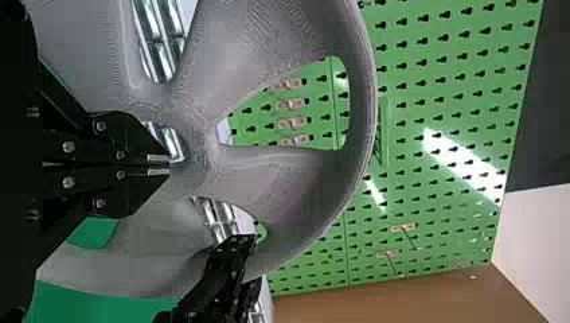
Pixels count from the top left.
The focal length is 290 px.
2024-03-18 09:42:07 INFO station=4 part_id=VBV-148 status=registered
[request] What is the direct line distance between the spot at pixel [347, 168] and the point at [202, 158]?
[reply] ~10.8 cm
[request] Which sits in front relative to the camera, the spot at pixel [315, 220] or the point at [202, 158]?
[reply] The nearer one is the point at [202, 158].
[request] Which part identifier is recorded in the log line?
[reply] VBV-148
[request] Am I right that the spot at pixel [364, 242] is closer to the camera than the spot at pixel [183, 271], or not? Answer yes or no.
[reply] No
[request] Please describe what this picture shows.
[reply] A large grey wheel-shaped object with spokes is seen close to black gripper fingers, with a green perforated panel behind it.
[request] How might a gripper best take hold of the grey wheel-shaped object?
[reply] Grip a spoke or the rim firmly.
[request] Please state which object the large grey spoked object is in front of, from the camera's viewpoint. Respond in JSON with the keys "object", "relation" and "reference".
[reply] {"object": "large grey spoked object", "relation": "in front of", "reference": "green perforated panel"}
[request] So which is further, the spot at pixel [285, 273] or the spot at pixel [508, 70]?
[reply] I'd go with the spot at pixel [285, 273].
